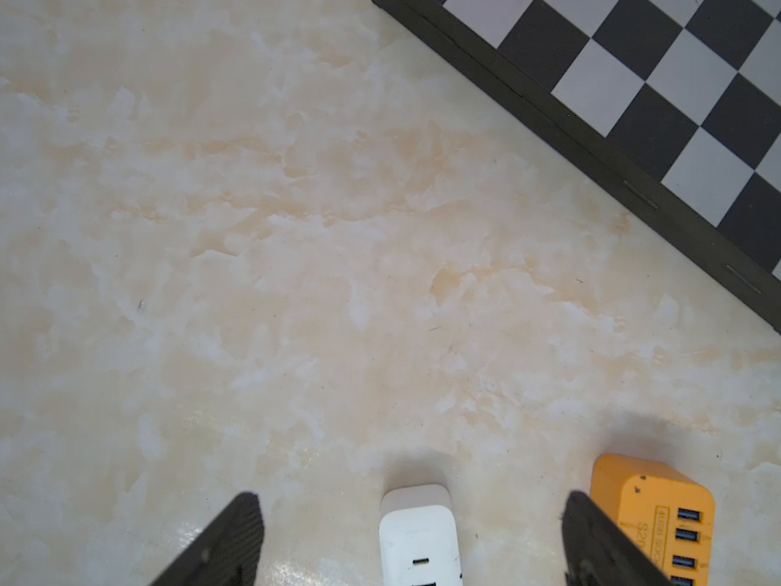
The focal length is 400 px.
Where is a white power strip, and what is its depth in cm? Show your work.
Position in the image: (416, 523)
Edges: (384, 575), (460, 568)
Size in pixels = sqrt((460 - 384)^2 + (575 - 568)^2) = 76 px
Actual size ≈ 3.8 cm
Distance = focal length * actual size / size in pixels = 400 * 3.8 / 76 = 20.0 cm
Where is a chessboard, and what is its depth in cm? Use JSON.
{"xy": [746, 89], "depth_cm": 20.6}
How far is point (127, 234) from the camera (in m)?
0.233
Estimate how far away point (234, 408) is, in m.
0.228
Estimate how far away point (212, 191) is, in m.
0.236
